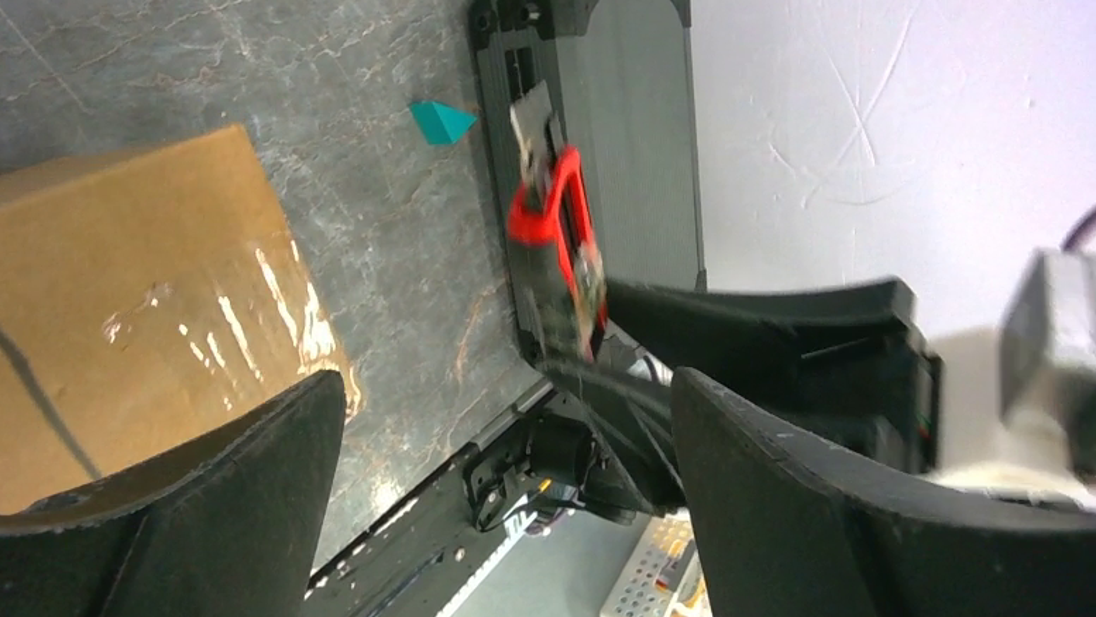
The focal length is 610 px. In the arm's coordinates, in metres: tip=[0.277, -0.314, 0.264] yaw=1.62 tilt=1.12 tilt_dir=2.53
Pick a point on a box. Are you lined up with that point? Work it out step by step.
Box: at (113, 312)
Spot straight below the gripper: (287, 345)
Error right in the picture: about -0.052 m
Error up in the picture: about 0.016 m
Picture right, in the arm's axes = (cos(yaw), sin(yaw)) = (cos(1.62), sin(1.62)) = (-0.049, 0.999)
Picture up, in the arm's axes = (-sin(yaw), cos(yaw)) = (-0.999, -0.049)
Move = error right * picture right + error up * picture up = -0.052 * (-0.049, 0.999) + 0.016 * (-0.999, -0.049) = (-0.013, -0.053) m
New position = tip + move = (0.277, -0.314) + (-0.013, -0.053) = (0.264, -0.367) m
Length of the move = sqrt((-0.013)^2 + (-0.053)^2) = 0.055 m
Lined up (within 0.02 m)? 0.055 >= 0.02, so no
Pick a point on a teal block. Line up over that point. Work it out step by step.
Teal block: at (446, 122)
Spot straight below the gripper: (287, 345)
Error right in the picture: about 0.213 m
Error up in the picture: about 0.124 m
Picture right, in the arm's axes = (cos(yaw), sin(yaw)) = (cos(1.62), sin(1.62)) = (-0.049, 0.999)
Picture up, in the arm's axes = (-sin(yaw), cos(yaw)) = (-0.999, -0.049)
Move = error right * picture right + error up * picture up = 0.213 * (-0.049, 0.999) + 0.124 * (-0.999, -0.049) = (-0.134, 0.207) m
New position = tip + move = (0.277, -0.314) + (-0.134, 0.207) = (0.143, -0.107) m
Length of the move = sqrt((-0.134)^2 + 0.207^2) = 0.247 m
Lined up to begin with (within 0.02 m)? 0.247 >= 0.02, so no
